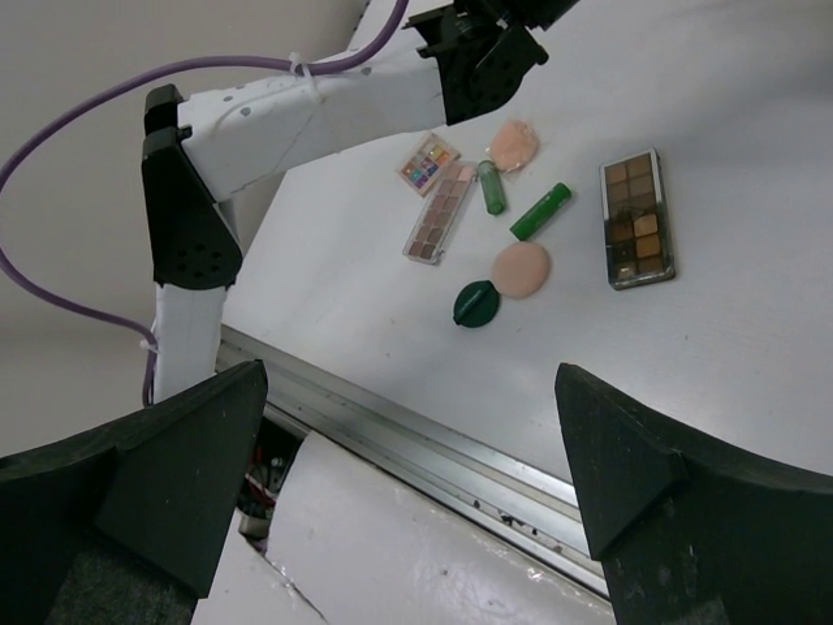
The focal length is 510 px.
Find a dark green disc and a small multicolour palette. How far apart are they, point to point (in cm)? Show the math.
Dark green disc: pixel (477, 304), depth ≈ 51.4 cm
Small multicolour palette: pixel (428, 164), depth ≈ 64.9 cm
Gap in the image plane ≈ 18.4 cm
Depth gap = 64.9 - 51.4 = 13.5 cm
Total distance = √(gap in the image plane² + depth gap²) = √(18.4² + 13.5²) = 22.8 cm
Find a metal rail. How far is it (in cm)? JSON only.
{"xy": [430, 443], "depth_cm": 50.4}
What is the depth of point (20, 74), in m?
0.660
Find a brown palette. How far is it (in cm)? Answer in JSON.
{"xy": [637, 218], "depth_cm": 44.6}
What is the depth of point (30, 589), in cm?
6.6
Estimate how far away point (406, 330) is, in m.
0.570
